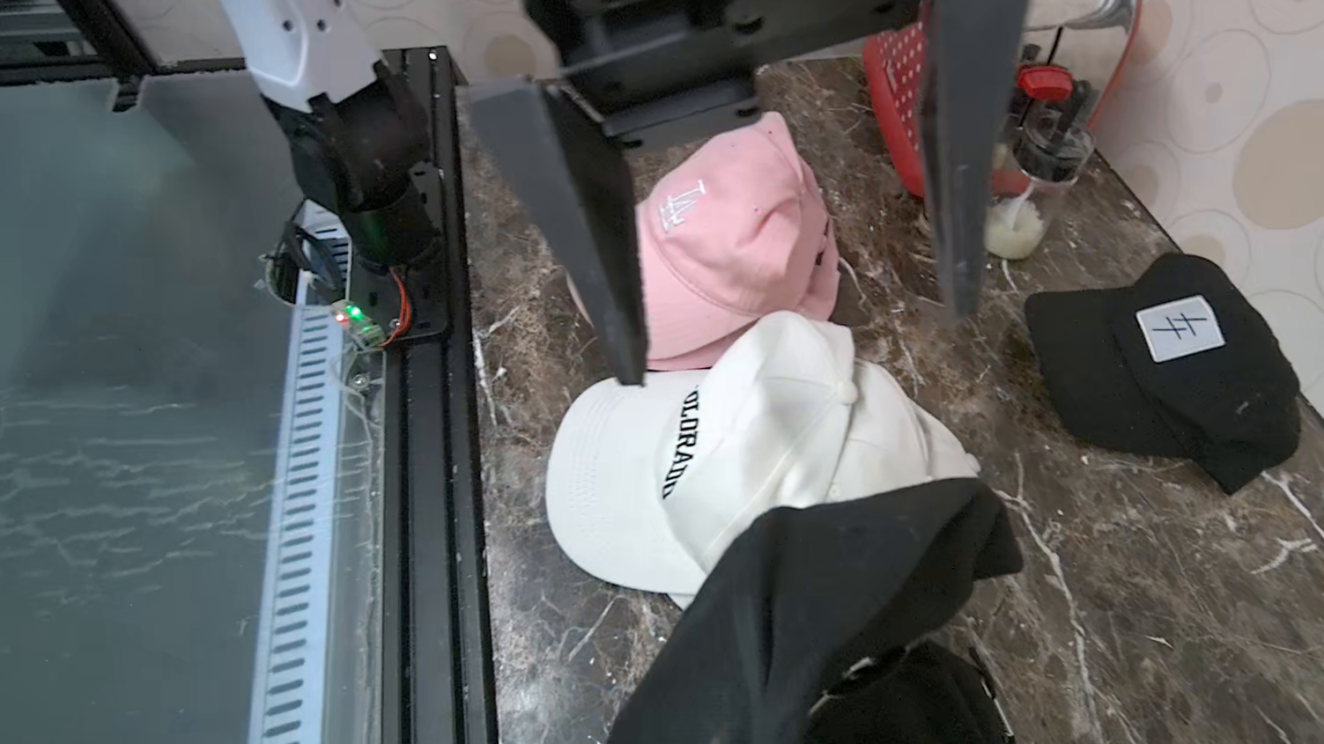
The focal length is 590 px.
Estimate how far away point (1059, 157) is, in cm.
50.1
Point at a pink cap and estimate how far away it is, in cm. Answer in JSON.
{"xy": [733, 221], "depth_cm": 40.6}
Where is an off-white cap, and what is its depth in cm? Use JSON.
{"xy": [792, 427], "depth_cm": 32.7}
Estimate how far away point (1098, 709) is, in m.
0.39
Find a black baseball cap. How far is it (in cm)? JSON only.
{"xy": [1168, 375], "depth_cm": 48.2}
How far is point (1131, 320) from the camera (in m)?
0.51
